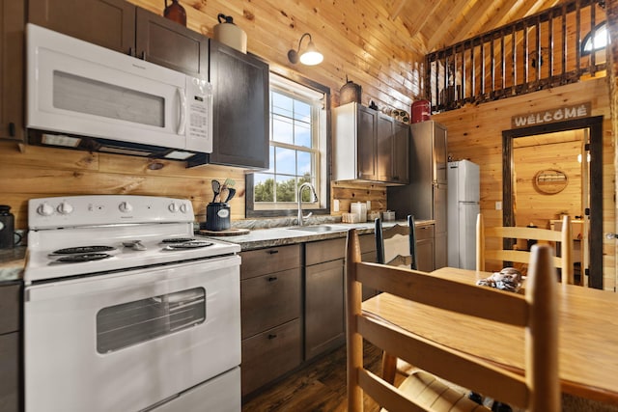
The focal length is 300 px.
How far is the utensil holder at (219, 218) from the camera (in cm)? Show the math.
Endpoints: (217, 202), (217, 231)
Actual size: about 19.6 cm
Apparent size = 231 - 202 = 29 px
Distance from the camera = focal length * actual size / apparent size = 300 * 19.6 / 29 = 202.8 cm
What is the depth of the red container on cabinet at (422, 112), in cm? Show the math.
Endpoints: (421, 99), (421, 122)
Actual size: about 32.2 cm
Apparent size = 122 - 99 = 23 px
Distance from the camera = focal length * actual size / apparent size = 300 * 32.2 / 23 = 420.0 cm
